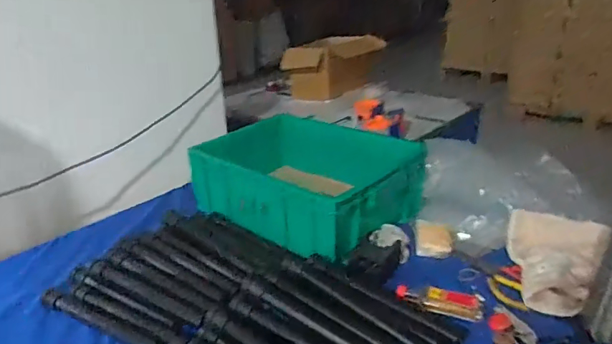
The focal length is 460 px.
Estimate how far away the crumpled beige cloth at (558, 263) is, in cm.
73.1
